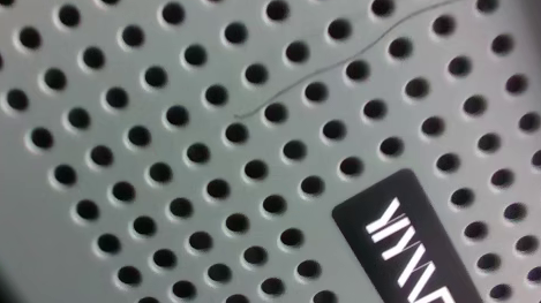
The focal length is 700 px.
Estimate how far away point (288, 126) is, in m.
0.156
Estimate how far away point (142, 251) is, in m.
0.164
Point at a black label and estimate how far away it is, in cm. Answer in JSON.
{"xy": [392, 229], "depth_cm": 16.6}
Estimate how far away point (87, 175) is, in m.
0.157
